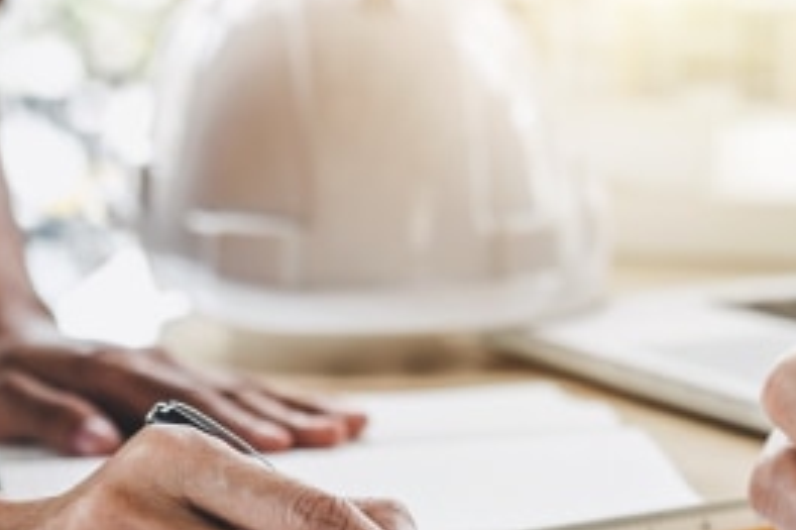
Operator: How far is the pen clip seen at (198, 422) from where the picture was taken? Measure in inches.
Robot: 30.3 inches
